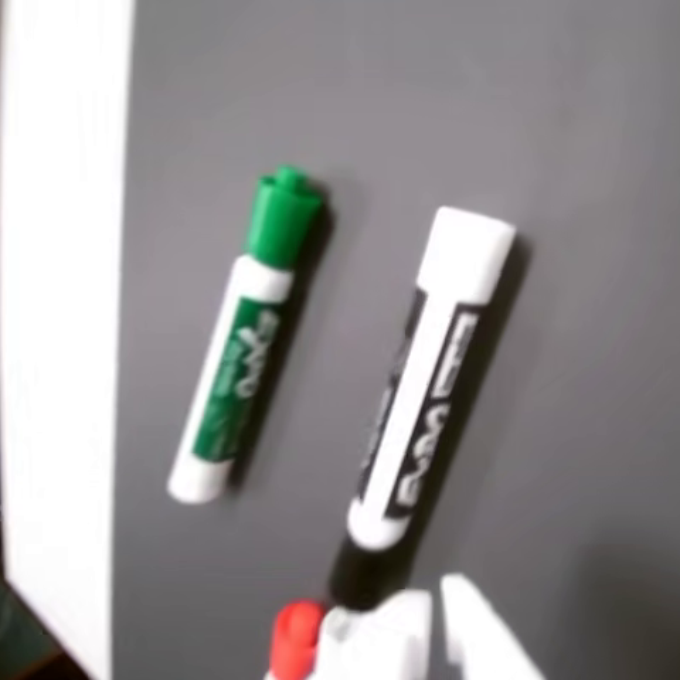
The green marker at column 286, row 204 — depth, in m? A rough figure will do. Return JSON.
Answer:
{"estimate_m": 0.14}
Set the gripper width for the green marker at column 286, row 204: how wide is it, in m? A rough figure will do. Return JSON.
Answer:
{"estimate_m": 0.02}
